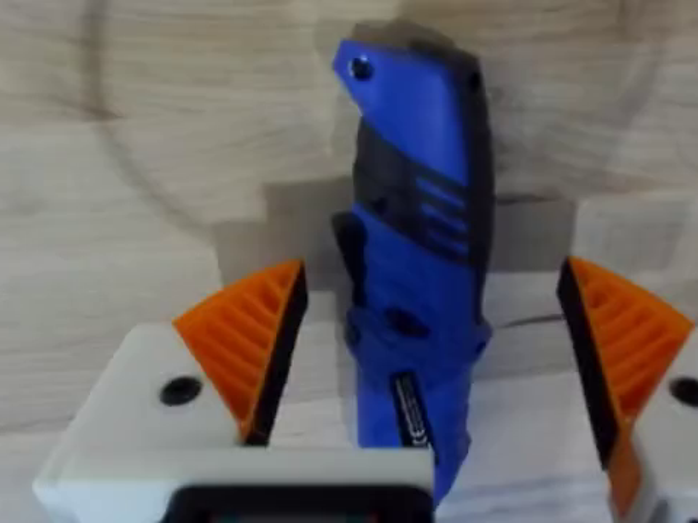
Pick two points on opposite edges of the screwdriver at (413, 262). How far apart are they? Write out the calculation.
Real size ≈ 5.0 cm
Opposite edges: (343, 262), (488, 263)
Size in pixels = √((488 - 343)² + (263 - 262)²) = 145 px
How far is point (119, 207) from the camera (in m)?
0.193
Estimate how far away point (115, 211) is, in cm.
19.4
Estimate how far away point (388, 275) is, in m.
0.177
